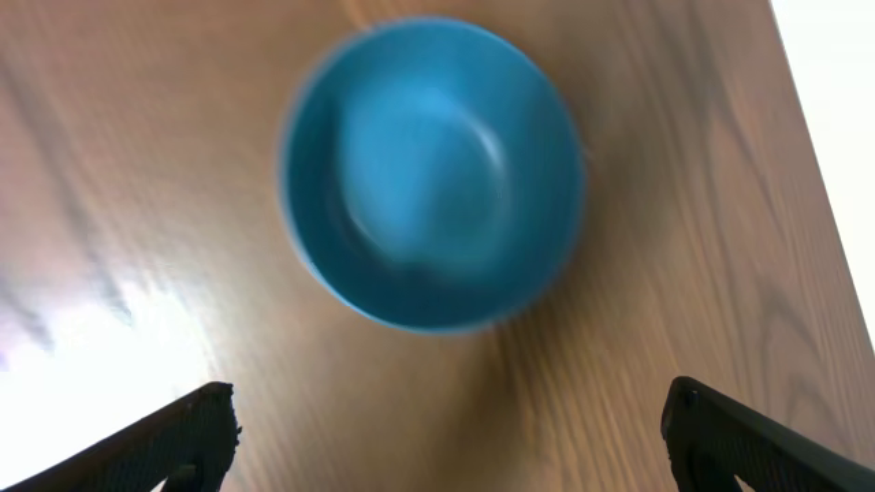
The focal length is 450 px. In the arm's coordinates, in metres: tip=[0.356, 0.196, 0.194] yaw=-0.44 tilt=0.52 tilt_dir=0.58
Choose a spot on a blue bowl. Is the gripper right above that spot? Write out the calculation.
Blue bowl: at (432, 186)
Spot straight below the gripper: (355, 302)
Offset right in the image ≈ 0.056 m
Offset up in the image ≈ 0.072 m
Image right, in the arm's axes = (cos(yaw), sin(yaw)) = (cos(-0.44), sin(-0.44)) = (0.905, -0.426)
Image up, in the arm's axes = (-sin(yaw), cos(yaw)) = (0.426, 0.905)
Move = offset right × image right + offset up × image up = 0.056 × (0.905, -0.426) + 0.072 × (0.426, 0.905) = (0.081, 0.041) m
New position = tip + move = (0.356, 0.196) + (0.081, 0.041) = (0.437, 0.237) m
Distance to move = √(0.081² + 0.041²) = 0.091 m
Lined up (within 0.02 m)? 0.091 ≥ 0.02, so no
